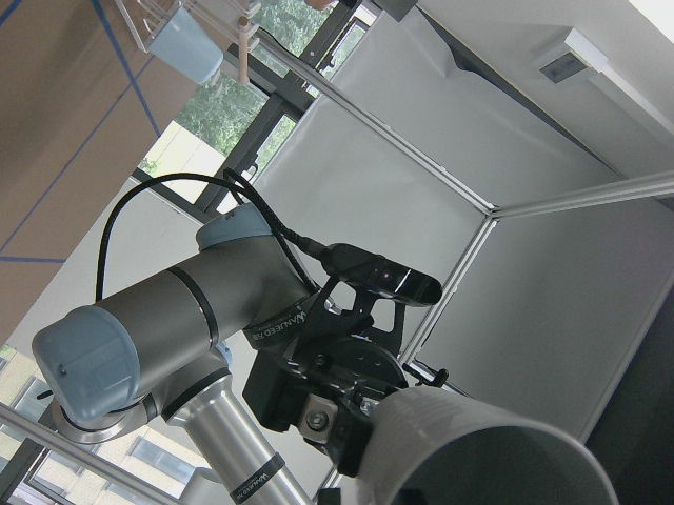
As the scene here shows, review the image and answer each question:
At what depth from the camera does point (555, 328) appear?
293.1 centimetres

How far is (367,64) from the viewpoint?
285.1 centimetres

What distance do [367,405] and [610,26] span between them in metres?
2.540

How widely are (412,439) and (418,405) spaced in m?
0.026

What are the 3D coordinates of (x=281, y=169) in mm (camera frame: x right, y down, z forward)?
(-304, -466, 2668)

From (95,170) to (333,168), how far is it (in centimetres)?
179.4

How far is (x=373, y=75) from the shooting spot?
2.856 meters

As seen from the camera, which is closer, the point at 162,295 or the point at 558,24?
the point at 162,295

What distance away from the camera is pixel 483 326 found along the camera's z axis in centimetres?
285.5

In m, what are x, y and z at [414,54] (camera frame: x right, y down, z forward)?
(0.454, -1.191, 2.896)

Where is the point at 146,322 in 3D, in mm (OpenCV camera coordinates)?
(-156, 55, 401)

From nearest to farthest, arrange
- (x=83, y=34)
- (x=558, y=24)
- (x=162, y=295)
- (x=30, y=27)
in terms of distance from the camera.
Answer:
(x=162, y=295), (x=30, y=27), (x=83, y=34), (x=558, y=24)

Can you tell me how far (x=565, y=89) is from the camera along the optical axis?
2.732 m

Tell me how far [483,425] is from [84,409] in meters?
0.331

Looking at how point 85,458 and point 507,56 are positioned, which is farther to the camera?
point 507,56

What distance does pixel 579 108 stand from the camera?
9.196 feet

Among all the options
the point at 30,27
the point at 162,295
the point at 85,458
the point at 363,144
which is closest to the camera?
the point at 162,295

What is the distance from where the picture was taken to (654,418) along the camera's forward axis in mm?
2597

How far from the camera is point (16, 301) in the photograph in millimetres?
1083

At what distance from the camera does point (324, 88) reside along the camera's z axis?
4.476ft

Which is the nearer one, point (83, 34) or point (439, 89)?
point (83, 34)

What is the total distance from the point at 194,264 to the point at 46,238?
0.735 metres

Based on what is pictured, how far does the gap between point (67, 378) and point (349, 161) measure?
2.455m
